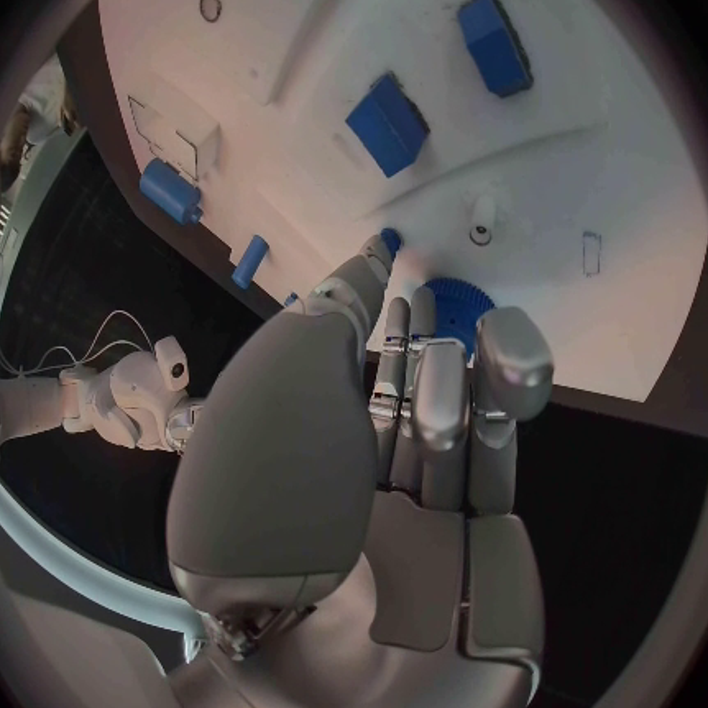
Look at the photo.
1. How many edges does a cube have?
Twelve edges
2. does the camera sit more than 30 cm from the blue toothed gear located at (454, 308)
no
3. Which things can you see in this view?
I can see a grey robotic hand, a white robot arm, a white surface, a blue toothed gear, two blue blocks and some blue cylindrical parts.
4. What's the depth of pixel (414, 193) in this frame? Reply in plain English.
The depth is 9.9 cm.
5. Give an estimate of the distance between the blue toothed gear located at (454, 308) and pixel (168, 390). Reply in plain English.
That's roughly 31.8 cm.
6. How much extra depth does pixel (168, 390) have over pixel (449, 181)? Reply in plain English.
By about 13.9 cm.
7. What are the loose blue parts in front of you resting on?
They are resting on a white surface.
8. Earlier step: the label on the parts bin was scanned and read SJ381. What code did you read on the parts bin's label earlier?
SJ381
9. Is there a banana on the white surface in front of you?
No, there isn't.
